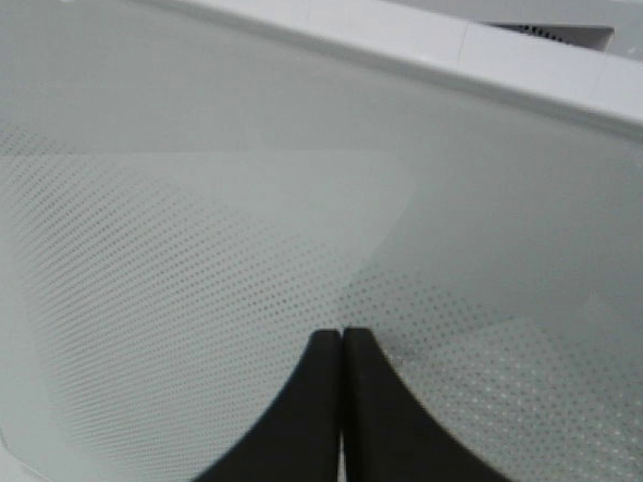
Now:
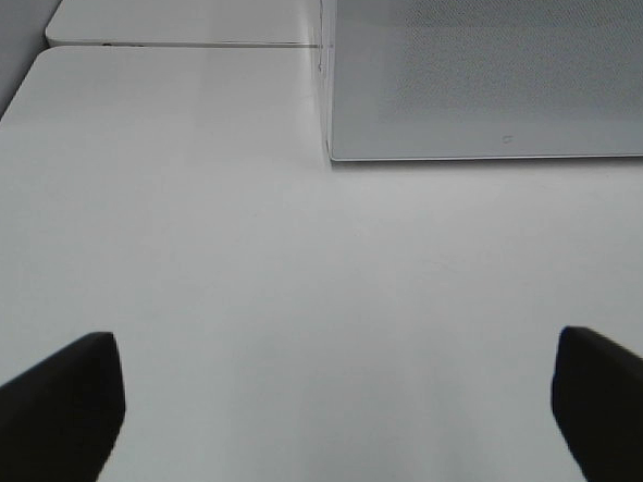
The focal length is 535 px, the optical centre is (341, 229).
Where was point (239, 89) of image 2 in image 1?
out of view
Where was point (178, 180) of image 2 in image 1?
out of view
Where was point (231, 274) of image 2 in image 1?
out of view
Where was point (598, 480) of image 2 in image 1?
on the gripper
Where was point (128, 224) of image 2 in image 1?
out of view
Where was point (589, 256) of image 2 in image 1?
out of view
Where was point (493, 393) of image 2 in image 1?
out of view
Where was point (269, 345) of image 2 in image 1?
out of view
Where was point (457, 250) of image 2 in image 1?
out of view
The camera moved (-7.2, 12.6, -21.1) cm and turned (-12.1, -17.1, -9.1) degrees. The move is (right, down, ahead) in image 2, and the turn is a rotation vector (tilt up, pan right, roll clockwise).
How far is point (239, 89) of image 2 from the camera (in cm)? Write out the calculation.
Same point in image 1: out of view, so can't triangulate
Depth by eye ≈ 60.7 cm
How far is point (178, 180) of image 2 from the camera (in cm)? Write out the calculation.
Same point in image 1: out of view, so can't triangulate
Depth by eye ≈ 50.9 cm
